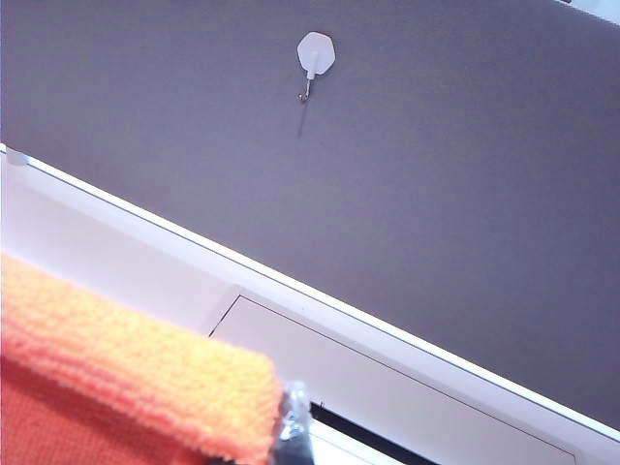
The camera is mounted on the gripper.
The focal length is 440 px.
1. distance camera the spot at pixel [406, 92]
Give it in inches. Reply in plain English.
Maybe 14.0in.
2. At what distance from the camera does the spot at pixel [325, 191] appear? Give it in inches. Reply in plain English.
16.6in from the camera.
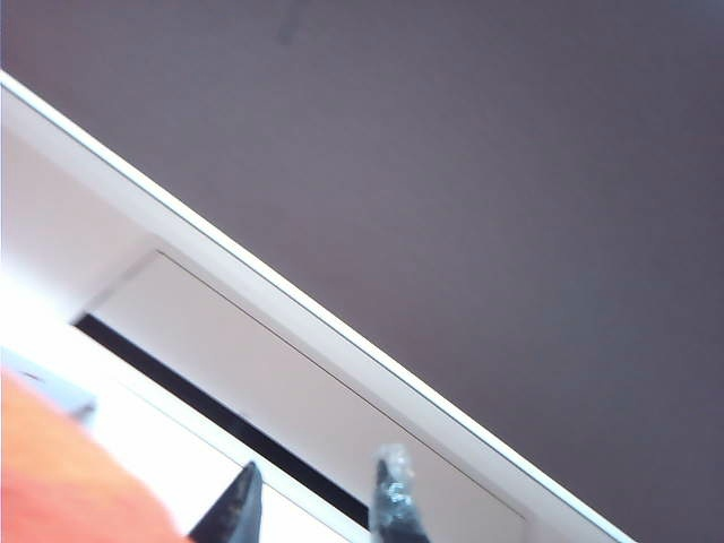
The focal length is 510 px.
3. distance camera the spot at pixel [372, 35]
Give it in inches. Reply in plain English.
Maybe 12.1in.
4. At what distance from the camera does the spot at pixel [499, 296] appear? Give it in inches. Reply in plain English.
15.1in from the camera.
